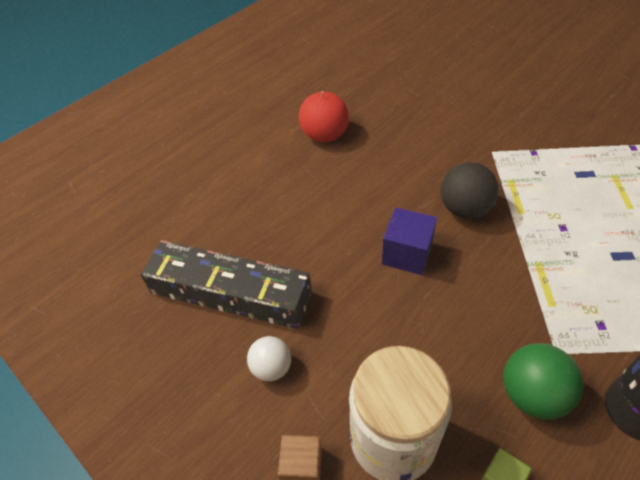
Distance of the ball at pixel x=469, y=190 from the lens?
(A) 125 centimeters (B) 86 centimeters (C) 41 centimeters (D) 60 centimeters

D

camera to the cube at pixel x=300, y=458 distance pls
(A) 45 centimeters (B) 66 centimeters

A

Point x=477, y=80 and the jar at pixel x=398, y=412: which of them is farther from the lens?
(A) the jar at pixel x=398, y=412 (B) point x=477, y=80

B

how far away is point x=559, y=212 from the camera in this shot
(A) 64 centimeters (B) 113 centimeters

A

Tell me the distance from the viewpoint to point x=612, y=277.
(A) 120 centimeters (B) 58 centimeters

B

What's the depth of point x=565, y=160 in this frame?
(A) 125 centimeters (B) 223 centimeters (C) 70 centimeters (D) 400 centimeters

C

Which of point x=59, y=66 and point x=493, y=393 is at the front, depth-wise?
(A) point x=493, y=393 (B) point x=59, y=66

A

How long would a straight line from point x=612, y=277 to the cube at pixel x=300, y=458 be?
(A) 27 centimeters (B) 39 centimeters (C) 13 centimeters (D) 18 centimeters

B

